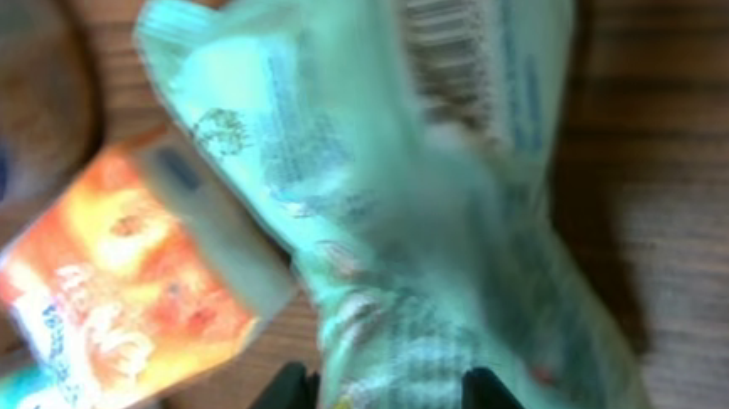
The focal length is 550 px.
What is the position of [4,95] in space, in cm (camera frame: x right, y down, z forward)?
(-7.6, -2.3, 12.0)

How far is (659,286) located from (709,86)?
4.2 centimetres

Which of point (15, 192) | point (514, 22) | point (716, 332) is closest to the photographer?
point (514, 22)

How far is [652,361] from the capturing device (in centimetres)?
11.6

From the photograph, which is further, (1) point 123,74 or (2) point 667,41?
(1) point 123,74

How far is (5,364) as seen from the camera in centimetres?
18.4

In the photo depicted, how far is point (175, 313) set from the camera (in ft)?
0.40

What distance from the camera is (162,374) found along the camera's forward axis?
0.440ft

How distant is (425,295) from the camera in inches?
3.82

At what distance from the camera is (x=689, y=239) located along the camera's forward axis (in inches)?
4.04

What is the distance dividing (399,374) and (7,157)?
9.7 centimetres

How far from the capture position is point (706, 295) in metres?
0.11

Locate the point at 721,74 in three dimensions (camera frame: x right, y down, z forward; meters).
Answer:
(0.062, -0.022, 0.089)

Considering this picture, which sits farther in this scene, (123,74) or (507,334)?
(123,74)

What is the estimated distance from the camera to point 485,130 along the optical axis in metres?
0.09

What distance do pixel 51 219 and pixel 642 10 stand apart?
13.2 cm

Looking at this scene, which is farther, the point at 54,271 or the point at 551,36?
the point at 54,271

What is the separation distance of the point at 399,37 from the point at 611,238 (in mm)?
60

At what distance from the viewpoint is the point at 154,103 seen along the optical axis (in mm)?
138

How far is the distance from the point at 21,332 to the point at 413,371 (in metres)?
0.17

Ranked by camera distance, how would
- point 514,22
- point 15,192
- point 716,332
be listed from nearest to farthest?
point 514,22 → point 716,332 → point 15,192

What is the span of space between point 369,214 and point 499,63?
3.4 centimetres

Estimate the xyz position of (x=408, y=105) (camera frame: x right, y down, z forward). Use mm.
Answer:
(7, -16, 90)
